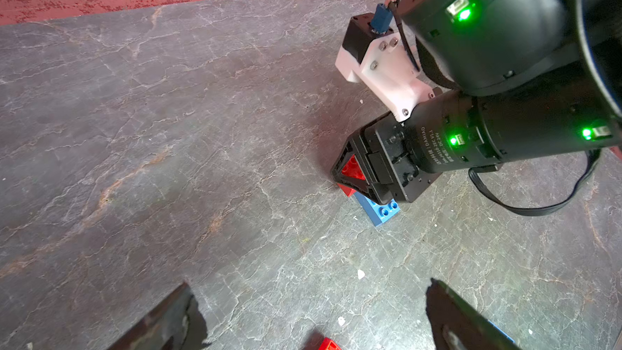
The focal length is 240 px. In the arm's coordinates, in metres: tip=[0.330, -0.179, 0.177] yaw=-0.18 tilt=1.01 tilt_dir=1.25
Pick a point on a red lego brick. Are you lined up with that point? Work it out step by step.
Red lego brick: at (328, 349)
Spot straight below the gripper: (275, 300)
Offset right in the image ≈ 0.048 m
Offset up in the image ≈ -0.036 m
Image right, in the arm's axes = (cos(yaw), sin(yaw)) = (cos(-0.18), sin(-0.18)) = (0.984, -0.179)
Image up, in the arm's axes = (-sin(yaw), cos(yaw)) = (0.179, 0.984)
Move = offset right * image right + offset up * image up = 0.048 * (0.984, -0.179) + (-0.036) * (0.179, 0.984) = (0.041, -0.044) m
New position = tip + move = (0.330, -0.179) + (0.041, -0.044) = (0.371, -0.223) m
Length of the move = sqrt(0.041^2 + (-0.044)^2) = 0.060 m
Lined up (within 0.02 m)? 0.060 >= 0.02, so no
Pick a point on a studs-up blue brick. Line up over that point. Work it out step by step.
Studs-up blue brick: at (380, 213)
Spot straight below the gripper: (275, 300)
Offset right in the image ≈ 0.116 m
Offset up in the image ≈ 0.084 m
Image right, in the arm's axes = (cos(yaw), sin(yaw)) = (cos(-0.18), sin(-0.18)) = (0.984, -0.179)
Image up, in the arm's axes = (-sin(yaw), cos(yaw)) = (0.179, 0.984)
Move = offset right * image right + offset up * image up = 0.116 * (0.984, -0.179) + 0.084 * (0.179, 0.984) = (0.129, 0.062) m
New position = tip + move = (0.330, -0.179) + (0.129, 0.062) = (0.459, -0.117) m
Length of the move = sqrt(0.129^2 + 0.062^2) = 0.143 m
Lined up already (within 0.02 m)? 0.143 >= 0.02, so no
